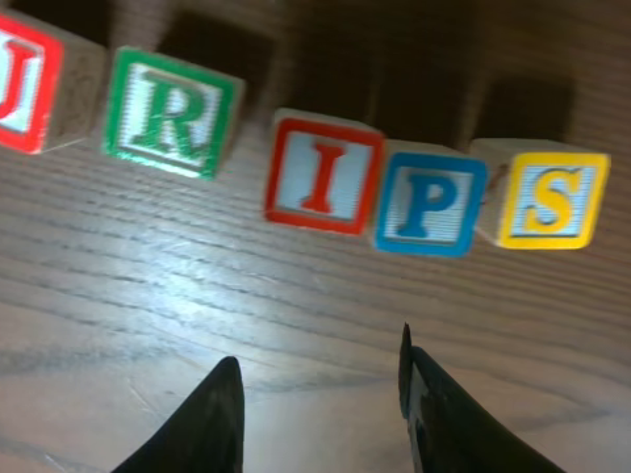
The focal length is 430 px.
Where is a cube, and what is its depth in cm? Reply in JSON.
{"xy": [175, 100], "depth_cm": 10.7}
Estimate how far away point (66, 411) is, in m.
0.170
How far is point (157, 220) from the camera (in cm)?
14.8
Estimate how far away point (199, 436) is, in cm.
6.3
